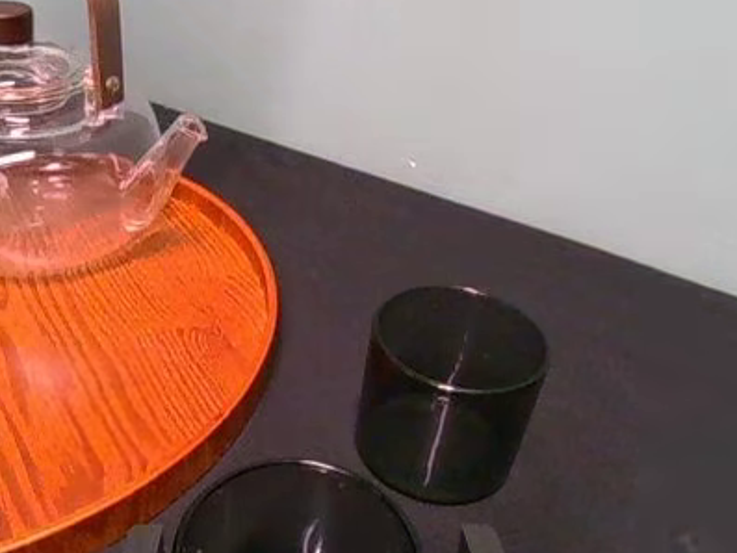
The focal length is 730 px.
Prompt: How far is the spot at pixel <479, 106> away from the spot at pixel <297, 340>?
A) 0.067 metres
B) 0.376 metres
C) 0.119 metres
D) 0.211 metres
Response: D) 0.211 metres

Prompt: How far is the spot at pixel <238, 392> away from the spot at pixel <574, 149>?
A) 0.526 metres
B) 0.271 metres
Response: B) 0.271 metres

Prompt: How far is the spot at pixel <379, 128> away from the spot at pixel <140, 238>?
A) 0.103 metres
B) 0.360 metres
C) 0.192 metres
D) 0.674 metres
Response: C) 0.192 metres

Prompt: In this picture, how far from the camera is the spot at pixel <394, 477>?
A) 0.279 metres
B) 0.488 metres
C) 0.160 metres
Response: A) 0.279 metres

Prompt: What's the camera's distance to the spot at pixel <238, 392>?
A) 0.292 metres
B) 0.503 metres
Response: A) 0.292 metres

